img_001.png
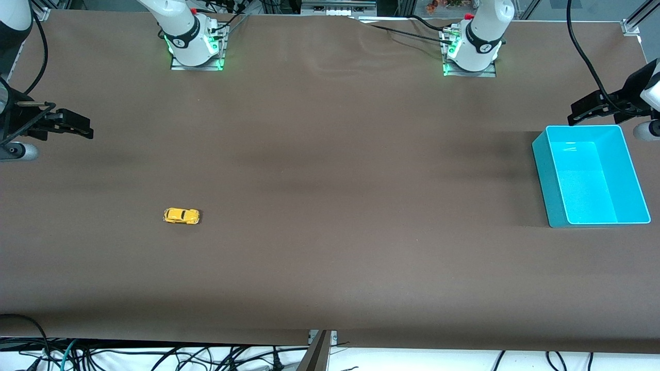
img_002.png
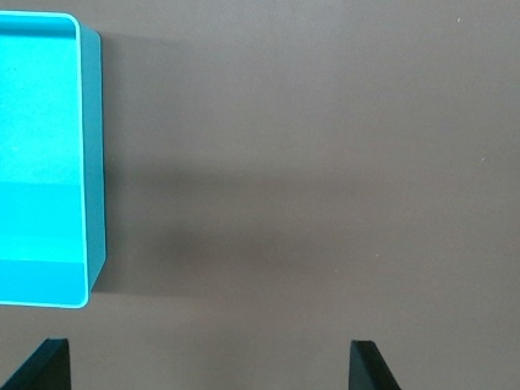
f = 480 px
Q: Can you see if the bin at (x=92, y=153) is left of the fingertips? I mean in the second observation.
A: Yes
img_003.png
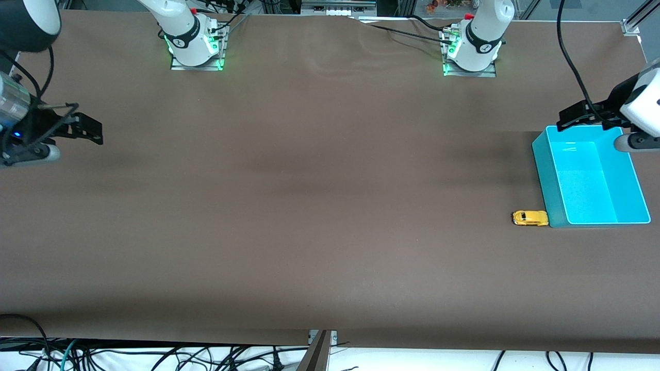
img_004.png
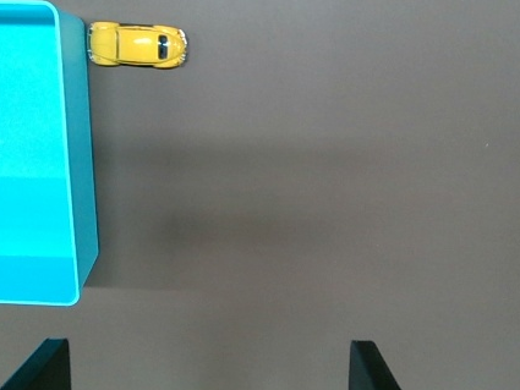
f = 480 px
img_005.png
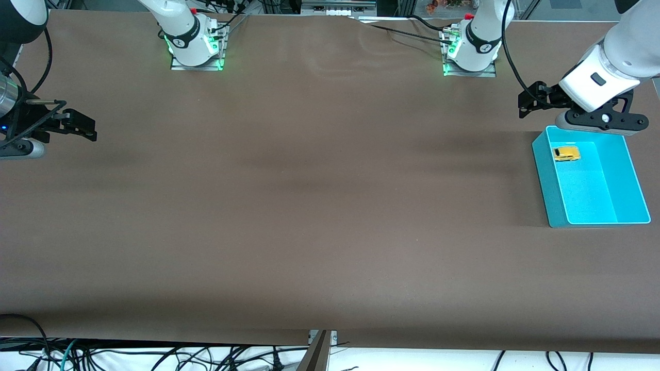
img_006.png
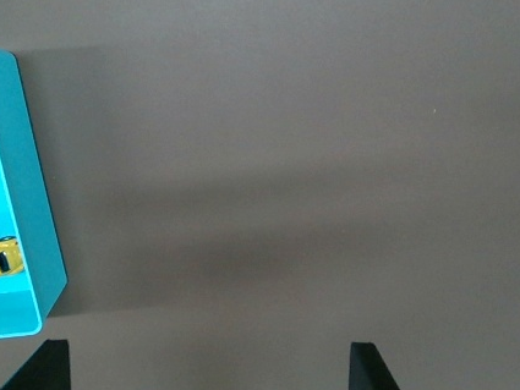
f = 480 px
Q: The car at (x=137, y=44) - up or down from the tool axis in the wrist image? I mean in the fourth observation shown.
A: Up, in its own frame.
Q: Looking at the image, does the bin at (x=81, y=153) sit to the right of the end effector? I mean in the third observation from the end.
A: No
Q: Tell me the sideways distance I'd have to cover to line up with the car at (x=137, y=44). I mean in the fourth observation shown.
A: Something like 10.5 cm to the left.
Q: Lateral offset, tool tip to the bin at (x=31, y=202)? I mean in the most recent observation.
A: 23.2 cm to the left to line up with the bin at (x=31, y=202).
